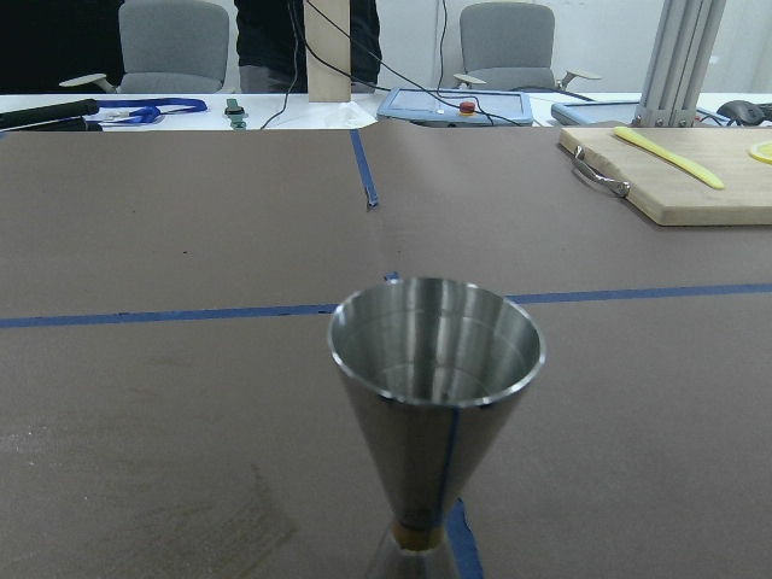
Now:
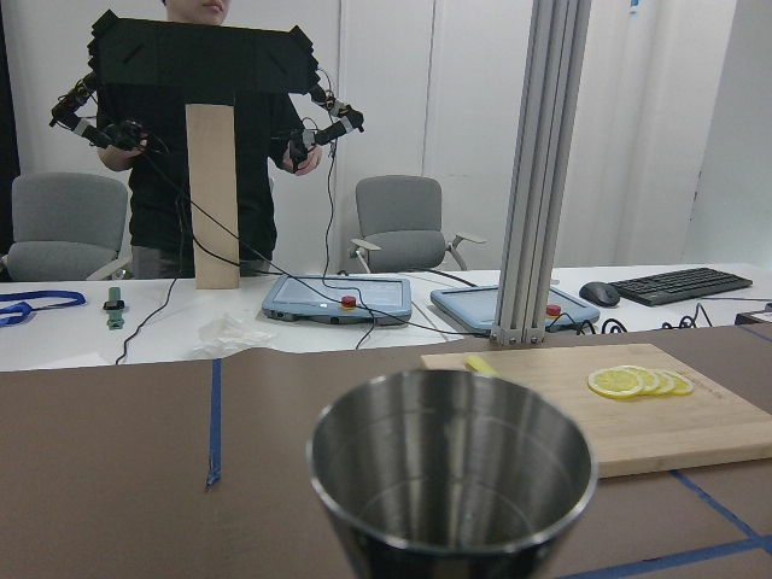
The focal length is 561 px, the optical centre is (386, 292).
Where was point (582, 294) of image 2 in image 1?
[720, 113]
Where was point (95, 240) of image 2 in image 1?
[201, 71]
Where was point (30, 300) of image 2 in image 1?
[157, 106]
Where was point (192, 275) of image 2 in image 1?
[303, 90]
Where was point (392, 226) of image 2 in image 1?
[498, 61]
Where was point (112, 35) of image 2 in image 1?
out of view
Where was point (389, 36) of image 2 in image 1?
out of view
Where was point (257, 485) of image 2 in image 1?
[415, 210]
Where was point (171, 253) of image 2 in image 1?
[279, 73]
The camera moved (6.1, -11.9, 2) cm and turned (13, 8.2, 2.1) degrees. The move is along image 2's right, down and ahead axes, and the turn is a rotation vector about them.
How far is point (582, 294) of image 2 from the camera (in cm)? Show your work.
In image 1: (720, 113)
Lens distortion: small
Without the rotation = (720, 113) rotated by (-13, -8.2, -2.1) degrees = (604, 244)
Parallax in y = 244 - 294 = -50 px
Pixels from centre = 244 - 292 = -48 px
Depth = (focal length * move down - pixels from centre * move ahead) / parallax = (561 * (-11.9) - (-48) * 2) / (-50) = (-6675.9 - (-96)) / (-50) = -6579.9 / (-50) = 131.6 cm
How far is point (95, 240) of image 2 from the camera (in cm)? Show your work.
In image 1: (201, 71)
Lens distortion: small
Without the rotation = (201, 71) rotated by (-13, -8.2, -2.1) degrees = (115, 208)
Parallax in y = 208 - 240 = -32 px
Pixels from centre = 208 - 292 = -84 px
Depth = (focal length * move down - pixels from centre * move ahead) / parallax = (561 * (-11.9) - (-84) * 2) / (-32) = (-6675.9 - (-168)) / (-32) = -6507.9 / (-32) = 203.4 cm
